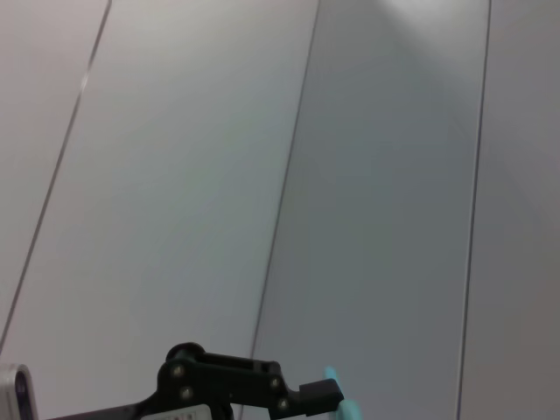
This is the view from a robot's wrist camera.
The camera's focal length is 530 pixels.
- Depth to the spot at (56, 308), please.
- I'd estimate 68.4 cm.
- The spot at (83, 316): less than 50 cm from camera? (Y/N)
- N
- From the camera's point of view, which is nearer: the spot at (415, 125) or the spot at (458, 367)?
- The nearer one is the spot at (458, 367).
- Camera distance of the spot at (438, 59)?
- I'd say 70.1 cm.
